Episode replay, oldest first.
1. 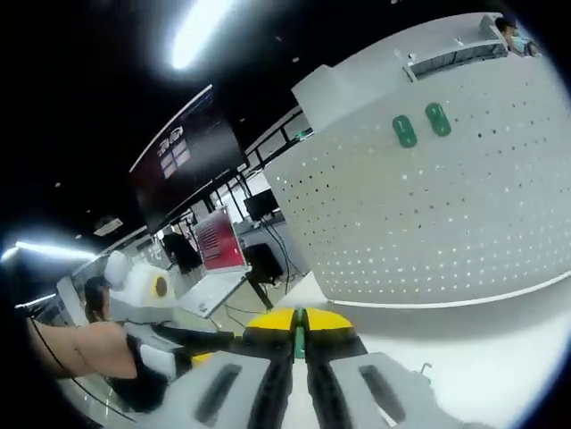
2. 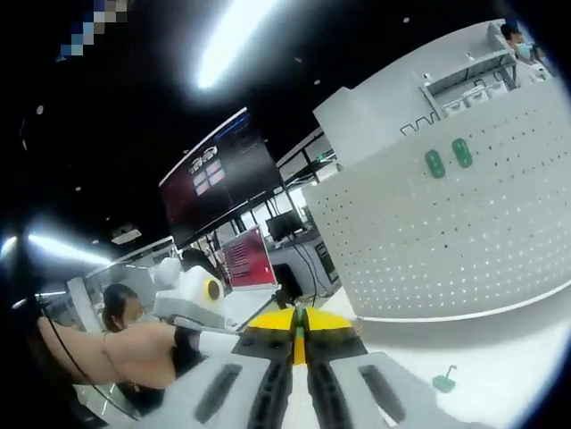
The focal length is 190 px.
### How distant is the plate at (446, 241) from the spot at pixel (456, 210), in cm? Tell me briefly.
Best guess: 5.7 centimeters.

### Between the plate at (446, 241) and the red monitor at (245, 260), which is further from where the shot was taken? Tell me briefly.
The farther one is the red monitor.

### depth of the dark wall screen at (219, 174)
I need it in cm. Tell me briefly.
It's roughly 64.7 centimeters from the lens.

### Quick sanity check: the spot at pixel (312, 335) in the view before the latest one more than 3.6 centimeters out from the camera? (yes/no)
yes

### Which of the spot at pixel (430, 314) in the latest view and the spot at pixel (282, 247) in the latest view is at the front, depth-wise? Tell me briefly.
It's the spot at pixel (430, 314) in the latest view.

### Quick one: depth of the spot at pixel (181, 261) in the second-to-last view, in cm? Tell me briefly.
330.8 centimeters, roughly.

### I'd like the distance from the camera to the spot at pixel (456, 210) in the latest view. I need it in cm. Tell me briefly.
22.0 centimeters from the camera.

